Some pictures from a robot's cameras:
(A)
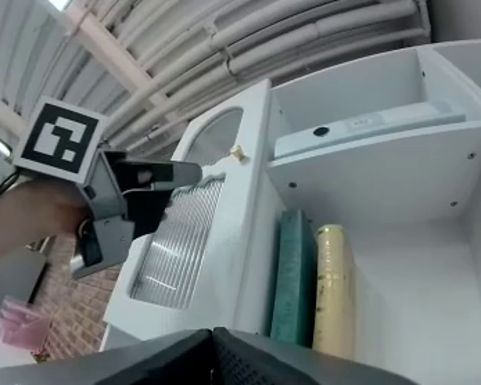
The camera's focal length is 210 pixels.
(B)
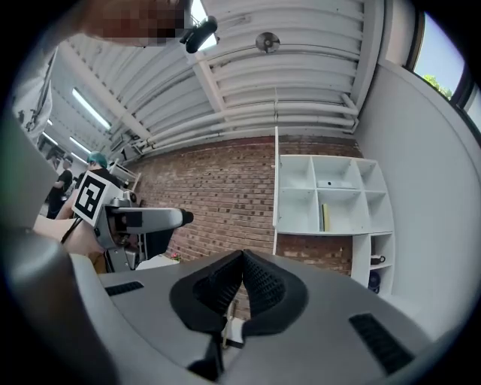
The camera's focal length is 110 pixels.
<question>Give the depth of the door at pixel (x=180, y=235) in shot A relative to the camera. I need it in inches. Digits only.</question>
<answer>15.1</answer>
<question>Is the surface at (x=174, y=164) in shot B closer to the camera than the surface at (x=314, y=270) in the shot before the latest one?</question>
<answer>no</answer>
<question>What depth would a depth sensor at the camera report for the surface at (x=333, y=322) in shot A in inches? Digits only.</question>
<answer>10.1</answer>
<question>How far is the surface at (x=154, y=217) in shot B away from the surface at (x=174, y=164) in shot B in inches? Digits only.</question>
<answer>90.5</answer>
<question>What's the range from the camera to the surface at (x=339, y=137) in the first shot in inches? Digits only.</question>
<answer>13.4</answer>
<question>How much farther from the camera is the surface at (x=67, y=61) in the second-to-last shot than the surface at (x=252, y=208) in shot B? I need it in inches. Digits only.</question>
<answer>11.0</answer>
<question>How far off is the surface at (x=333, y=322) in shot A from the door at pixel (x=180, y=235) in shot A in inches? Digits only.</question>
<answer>11.7</answer>
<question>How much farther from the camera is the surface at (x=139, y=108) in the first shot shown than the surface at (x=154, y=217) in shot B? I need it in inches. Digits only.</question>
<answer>58.8</answer>
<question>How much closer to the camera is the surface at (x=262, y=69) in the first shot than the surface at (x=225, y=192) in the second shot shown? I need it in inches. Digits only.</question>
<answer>8.6</answer>
